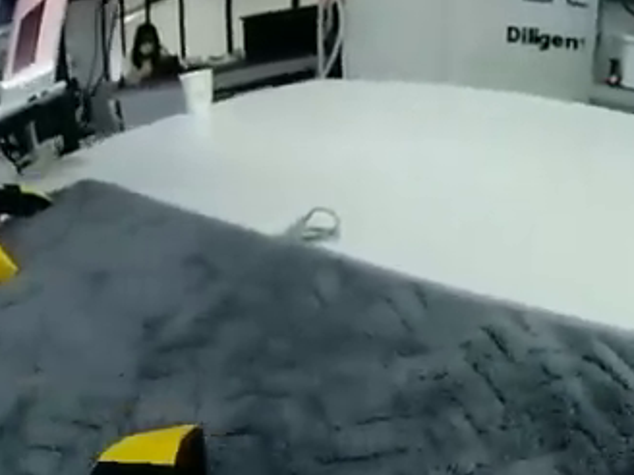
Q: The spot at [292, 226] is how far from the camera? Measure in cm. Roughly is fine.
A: 27
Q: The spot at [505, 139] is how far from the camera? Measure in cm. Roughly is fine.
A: 44
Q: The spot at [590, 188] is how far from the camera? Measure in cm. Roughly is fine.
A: 30
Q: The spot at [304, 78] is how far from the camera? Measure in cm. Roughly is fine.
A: 278
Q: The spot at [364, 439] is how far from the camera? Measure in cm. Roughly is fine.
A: 12
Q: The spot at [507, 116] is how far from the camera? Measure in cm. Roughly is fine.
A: 55
